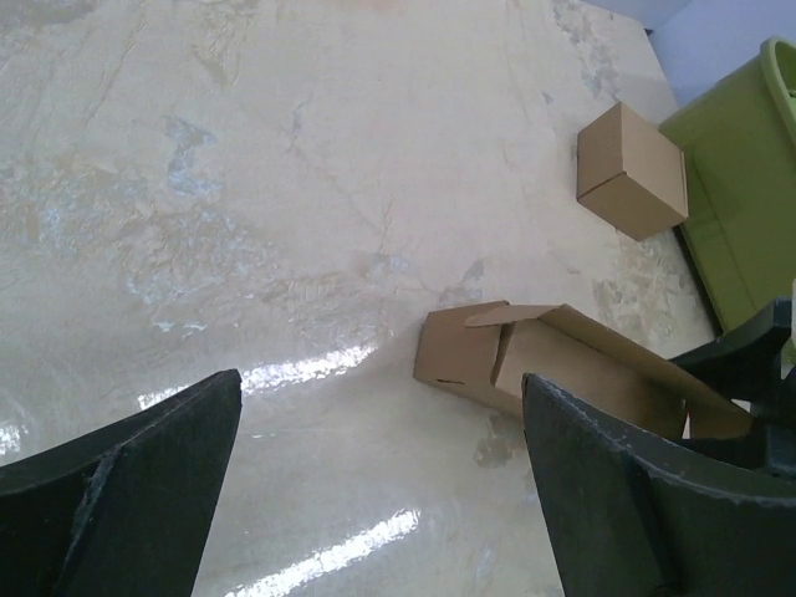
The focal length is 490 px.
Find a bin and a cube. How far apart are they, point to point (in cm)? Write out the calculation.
Bin: at (746, 187), depth ≈ 53.4 cm
Cube: at (633, 169), depth ≈ 49.8 cm
Difference across the image ≈ 14.5 cm
Depth difference = 53.4 - 49.8 = 3.6 cm
Distance = sqrt(difference across the image^2 + depth difference^2) = sqrt(14.5^2 + 3.6^2) = 14.9 cm
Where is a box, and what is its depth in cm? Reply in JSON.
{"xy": [467, 355], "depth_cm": 29.8}
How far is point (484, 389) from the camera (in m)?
0.289
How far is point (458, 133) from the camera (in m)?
0.464
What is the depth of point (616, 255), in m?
0.545
